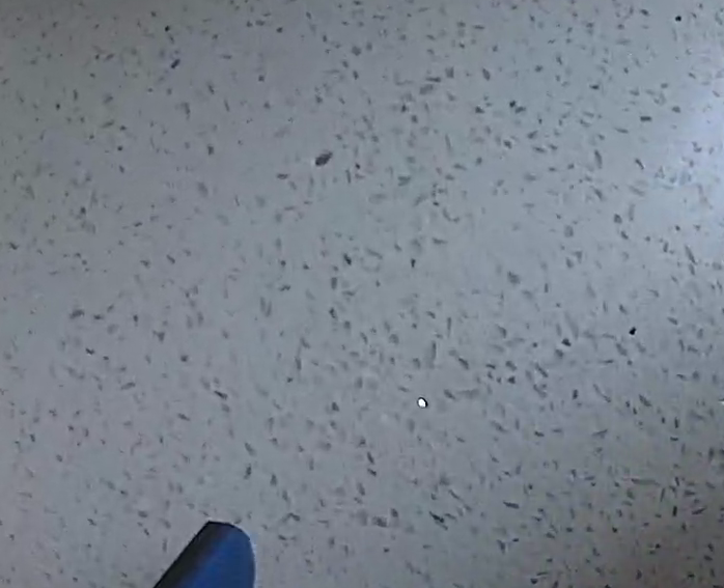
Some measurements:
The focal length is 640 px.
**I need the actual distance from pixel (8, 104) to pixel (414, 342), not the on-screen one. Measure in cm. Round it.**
15 cm

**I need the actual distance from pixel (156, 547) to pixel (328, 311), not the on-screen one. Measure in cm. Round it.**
7 cm

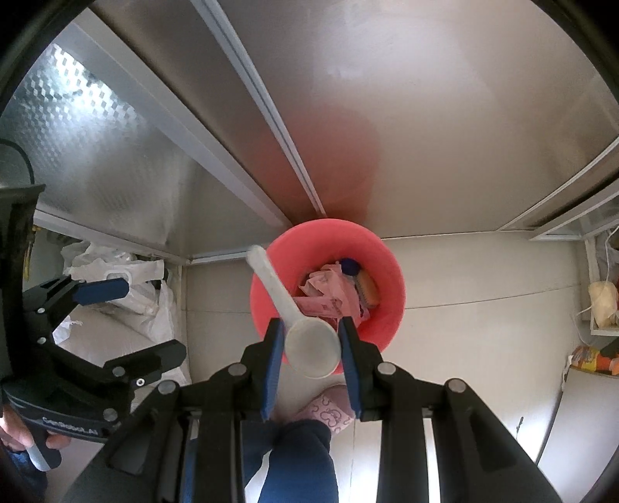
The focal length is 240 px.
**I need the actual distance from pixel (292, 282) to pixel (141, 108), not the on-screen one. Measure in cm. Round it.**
37 cm

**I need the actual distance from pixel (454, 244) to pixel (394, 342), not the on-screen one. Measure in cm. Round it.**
26 cm

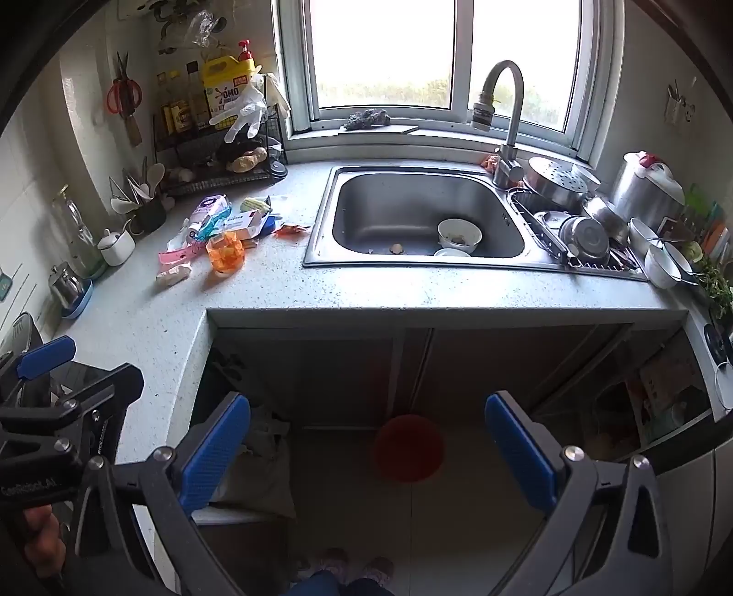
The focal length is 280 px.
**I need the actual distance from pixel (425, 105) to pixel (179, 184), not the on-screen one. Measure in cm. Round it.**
77 cm

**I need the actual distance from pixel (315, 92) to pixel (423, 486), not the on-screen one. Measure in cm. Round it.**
131 cm

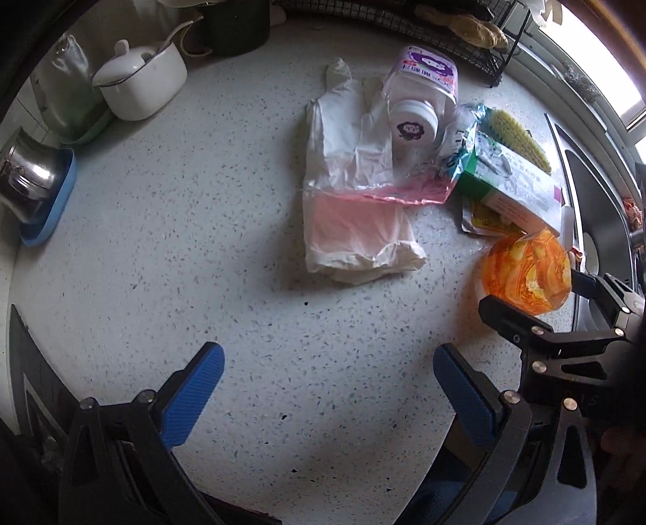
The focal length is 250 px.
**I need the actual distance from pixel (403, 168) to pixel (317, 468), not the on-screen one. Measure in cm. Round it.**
22 cm

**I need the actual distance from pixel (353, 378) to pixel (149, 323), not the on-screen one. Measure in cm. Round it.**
14 cm

